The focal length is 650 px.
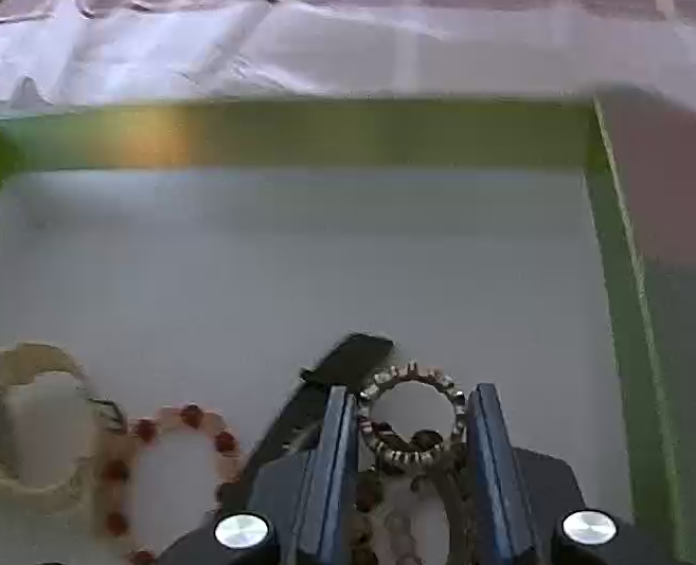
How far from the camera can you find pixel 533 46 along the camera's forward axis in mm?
399

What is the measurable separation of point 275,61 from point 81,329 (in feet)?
0.768

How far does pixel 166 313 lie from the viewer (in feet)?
0.888

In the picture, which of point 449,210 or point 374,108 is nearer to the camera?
point 374,108

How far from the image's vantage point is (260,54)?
428 mm

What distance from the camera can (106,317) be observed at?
0.899 feet

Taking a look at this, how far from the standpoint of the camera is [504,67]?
0.382 meters

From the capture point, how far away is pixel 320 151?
0.852 ft

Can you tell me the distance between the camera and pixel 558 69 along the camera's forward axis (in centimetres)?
37.6

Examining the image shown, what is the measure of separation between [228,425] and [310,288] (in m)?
0.070

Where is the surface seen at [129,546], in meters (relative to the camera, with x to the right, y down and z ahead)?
(-0.076, 0.090, 0.201)

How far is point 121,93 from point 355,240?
0.773 feet

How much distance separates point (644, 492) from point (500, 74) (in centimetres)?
29.7

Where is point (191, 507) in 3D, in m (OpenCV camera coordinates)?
(-0.055, 0.077, 0.210)

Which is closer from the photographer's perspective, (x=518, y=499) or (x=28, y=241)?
(x=518, y=499)

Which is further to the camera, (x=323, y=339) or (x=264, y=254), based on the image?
(x=264, y=254)

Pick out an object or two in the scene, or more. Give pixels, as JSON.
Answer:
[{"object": "silver-linked bracelet", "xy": [416, 417]}, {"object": "red-and-white beaded bracelet", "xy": [173, 475]}]

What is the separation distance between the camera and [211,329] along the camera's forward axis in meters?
0.263
